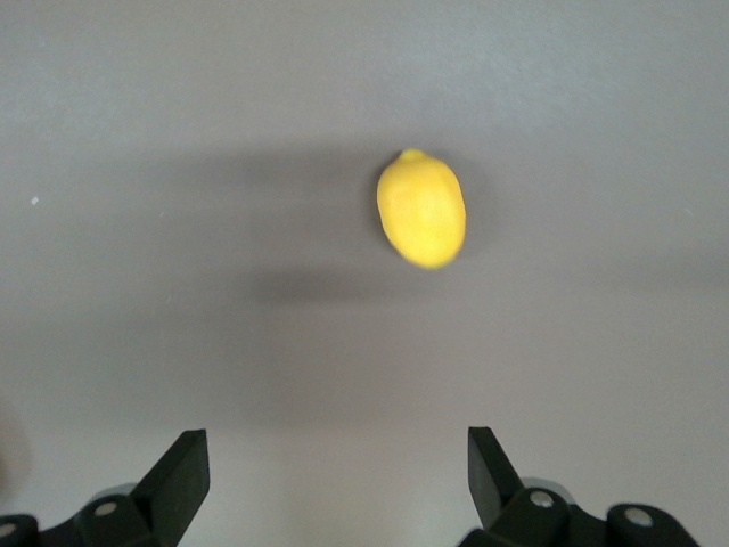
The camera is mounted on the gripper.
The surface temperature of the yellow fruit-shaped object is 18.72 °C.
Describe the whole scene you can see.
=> A single yellow lemon, or a lemon-shaped object, rests on a plain grey surface with soft shadows around it. The two black fingers of my gripper reach in from the bottom left and bottom right, and they are open with nothing between them.
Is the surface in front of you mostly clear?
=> Yes, mostly clear.
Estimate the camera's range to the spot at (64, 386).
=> 458 millimeters.
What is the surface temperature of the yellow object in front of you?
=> 18.72 °C
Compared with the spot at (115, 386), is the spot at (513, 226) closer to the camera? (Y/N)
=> Y.
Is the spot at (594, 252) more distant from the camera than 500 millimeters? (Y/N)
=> N.
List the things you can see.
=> A yellow lemon, a grey surface, two black gripper fingers.
